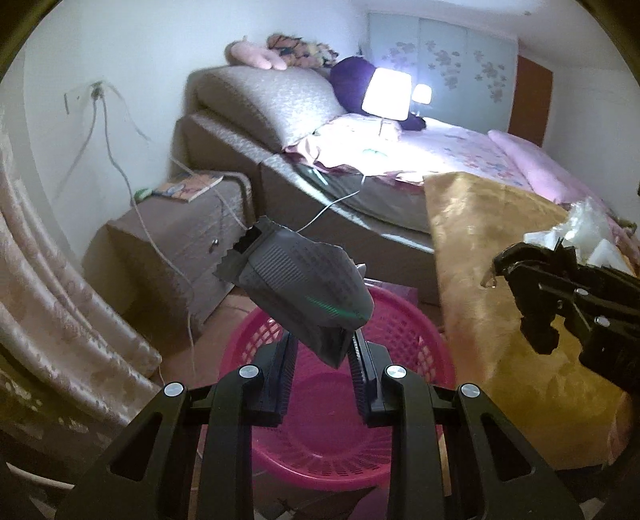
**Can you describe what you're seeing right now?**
I see my gripper holding a crumpled grey item above a pink basket in a bedroom, with a bed, a bedside cabinet, a glowing lamp and another robot gripper at the right.

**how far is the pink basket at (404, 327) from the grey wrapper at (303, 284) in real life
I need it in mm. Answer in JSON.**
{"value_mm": 198}

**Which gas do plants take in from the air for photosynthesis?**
Carbon dioxide

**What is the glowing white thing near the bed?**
A lamp

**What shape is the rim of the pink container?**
Round

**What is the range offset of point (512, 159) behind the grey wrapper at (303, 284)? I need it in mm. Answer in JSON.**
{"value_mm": 1004}

